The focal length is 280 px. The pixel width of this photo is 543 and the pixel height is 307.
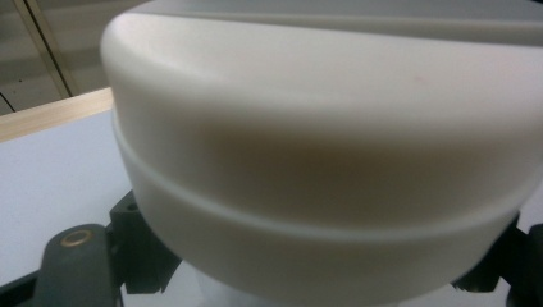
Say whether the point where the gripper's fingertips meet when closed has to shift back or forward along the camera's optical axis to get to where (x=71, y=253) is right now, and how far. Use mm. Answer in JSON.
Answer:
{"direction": "back", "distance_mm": 58}

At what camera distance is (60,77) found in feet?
3.742

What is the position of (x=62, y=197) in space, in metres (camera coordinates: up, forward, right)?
(-0.027, 0.169, -0.128)

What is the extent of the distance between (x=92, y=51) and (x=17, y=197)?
127.5 centimetres

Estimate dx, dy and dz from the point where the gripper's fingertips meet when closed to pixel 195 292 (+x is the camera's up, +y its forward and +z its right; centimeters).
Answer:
(-5.1, 0.3, -4.2)

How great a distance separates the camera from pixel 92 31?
1.151 m

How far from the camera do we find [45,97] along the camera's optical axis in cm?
113.3

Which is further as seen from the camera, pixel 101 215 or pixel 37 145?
pixel 37 145

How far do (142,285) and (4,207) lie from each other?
151mm

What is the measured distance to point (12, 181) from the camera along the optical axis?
179 millimetres

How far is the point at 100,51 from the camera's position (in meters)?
1.204

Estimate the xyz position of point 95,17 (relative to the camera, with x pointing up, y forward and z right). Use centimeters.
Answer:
(56.3, 113.5, -72.6)

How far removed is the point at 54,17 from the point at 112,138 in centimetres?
119.4

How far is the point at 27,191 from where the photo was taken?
0.567 ft

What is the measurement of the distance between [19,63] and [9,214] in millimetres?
1232

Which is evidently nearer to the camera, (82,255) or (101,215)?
(82,255)

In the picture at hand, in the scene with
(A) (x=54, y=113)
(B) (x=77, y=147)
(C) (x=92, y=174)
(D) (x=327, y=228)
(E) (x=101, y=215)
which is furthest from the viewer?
(A) (x=54, y=113)

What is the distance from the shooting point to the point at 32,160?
196 millimetres

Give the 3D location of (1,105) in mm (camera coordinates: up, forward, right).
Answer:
(177, 1013, -989)

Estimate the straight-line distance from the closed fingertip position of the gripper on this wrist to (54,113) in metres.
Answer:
0.300

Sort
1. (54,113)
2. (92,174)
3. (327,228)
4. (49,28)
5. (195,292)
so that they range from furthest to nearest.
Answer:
1. (49,28)
2. (54,113)
3. (92,174)
4. (195,292)
5. (327,228)

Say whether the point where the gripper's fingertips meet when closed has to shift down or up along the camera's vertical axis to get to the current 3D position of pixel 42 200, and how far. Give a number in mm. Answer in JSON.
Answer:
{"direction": "down", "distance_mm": 21}

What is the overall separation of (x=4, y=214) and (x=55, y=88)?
1.277 meters

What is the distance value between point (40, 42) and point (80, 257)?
1372 mm

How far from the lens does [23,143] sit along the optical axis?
0.691 feet

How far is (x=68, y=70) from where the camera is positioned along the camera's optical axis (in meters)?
1.153
